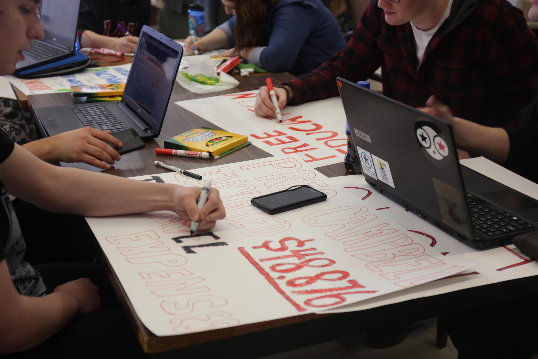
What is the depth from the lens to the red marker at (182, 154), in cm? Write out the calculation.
Edges: (155, 150), (209, 156)
Real size parallel to the image plane ≈ 14.1 cm
Apparent size = sqrt((209 - 155)^2 + (156 - 150)^2) = 54 px
Focal length ≈ 460 px
Depth = focal length * real size / apparent size = 460 * 14.1 / 54 = 120.1 cm
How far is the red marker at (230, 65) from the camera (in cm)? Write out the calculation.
Edges: (217, 74), (239, 57)
Real size parallel to the image plane ≈ 12.0 cm
Apparent size = sqrt((239 - 217)^2 + (74 - 57)^2) = 28 px
Depth = focal length * real size / apparent size = 460 * 12.0 / 28 = 197.1 cm
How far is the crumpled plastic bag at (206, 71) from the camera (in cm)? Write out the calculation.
Edges: (177, 81), (233, 77)
Real size parallel to the image plane ≈ 22.9 cm
Apparent size = sqrt((233 - 177)^2 + (81 - 77)^2) = 56 px
Depth = focal length * real size / apparent size = 460 * 22.9 / 56 = 188.1 cm
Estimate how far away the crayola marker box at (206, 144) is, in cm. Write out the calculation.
Edges: (164, 145), (249, 142)
Real size parallel to the image plane ≈ 23.1 cm
Apparent size = sqrt((249 - 164)^2 + (145 - 142)^2) = 85 px
Depth = focal length * real size / apparent size = 460 * 23.1 / 85 = 125.0 cm
